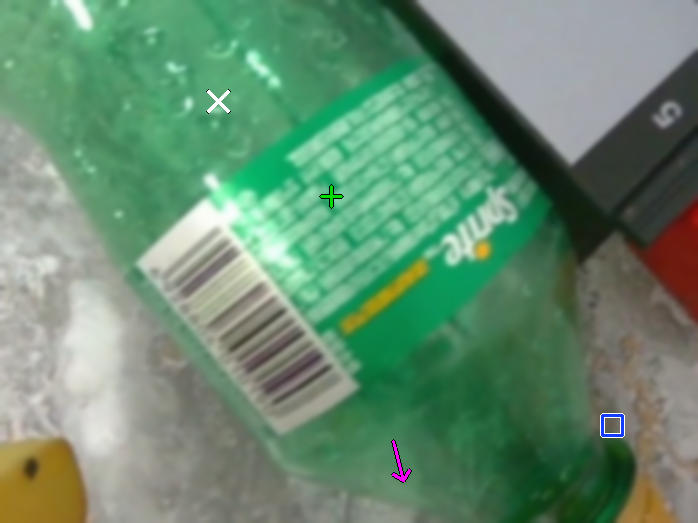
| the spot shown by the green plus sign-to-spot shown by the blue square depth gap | 57 mm. |
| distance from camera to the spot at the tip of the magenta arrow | 105 mm. |
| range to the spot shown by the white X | 92 mm. |
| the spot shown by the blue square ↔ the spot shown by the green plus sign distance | 92 mm. |
